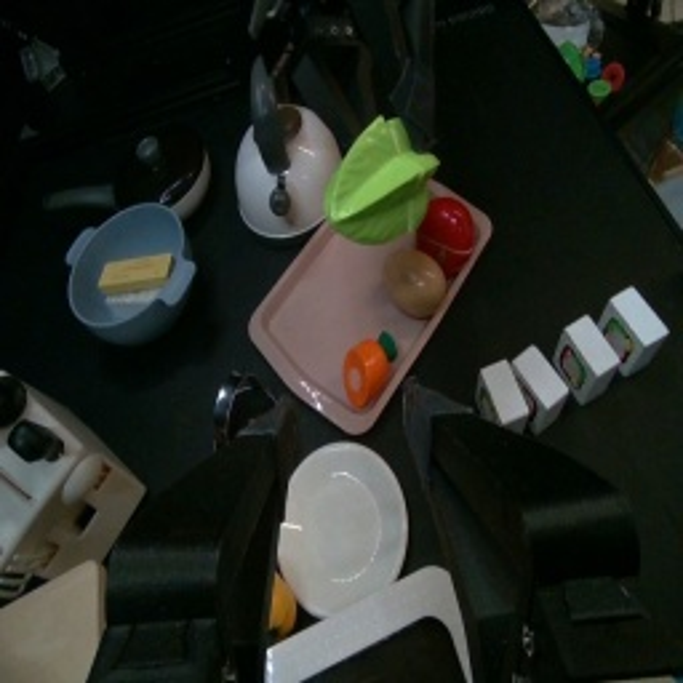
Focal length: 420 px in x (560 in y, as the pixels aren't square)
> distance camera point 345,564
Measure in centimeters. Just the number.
28.4
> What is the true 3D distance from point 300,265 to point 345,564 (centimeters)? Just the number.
20.0
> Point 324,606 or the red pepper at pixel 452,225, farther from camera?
red pepper at pixel 452,225
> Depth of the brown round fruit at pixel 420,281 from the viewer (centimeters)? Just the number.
34.3
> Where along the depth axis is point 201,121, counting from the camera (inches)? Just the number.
20.1
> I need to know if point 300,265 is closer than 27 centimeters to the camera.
No
